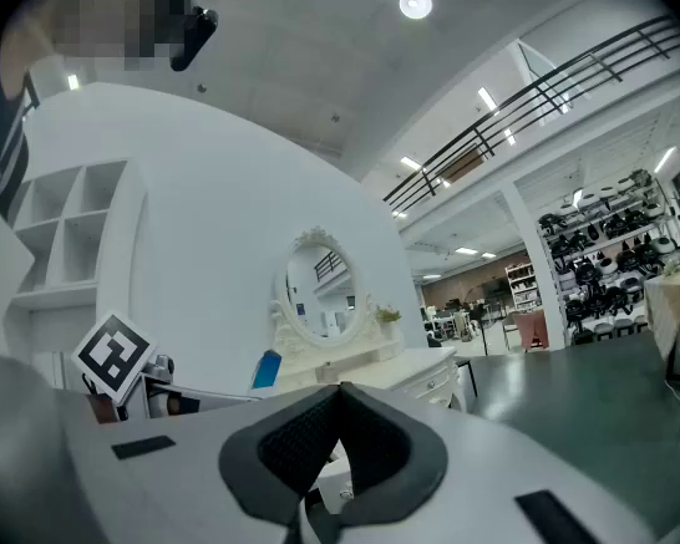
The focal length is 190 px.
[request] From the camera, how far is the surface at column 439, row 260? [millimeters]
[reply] Around 4867 millimeters.
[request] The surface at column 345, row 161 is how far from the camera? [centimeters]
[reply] It's 493.7 centimeters away.
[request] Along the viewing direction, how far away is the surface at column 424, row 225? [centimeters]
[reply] Roughly 328.8 centimeters from the viewpoint.
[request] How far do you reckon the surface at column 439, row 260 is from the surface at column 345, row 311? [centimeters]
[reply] Approximately 466.1 centimeters.
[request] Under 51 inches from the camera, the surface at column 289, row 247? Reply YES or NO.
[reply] YES
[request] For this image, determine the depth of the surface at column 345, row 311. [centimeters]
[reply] It's about 110.4 centimeters away.
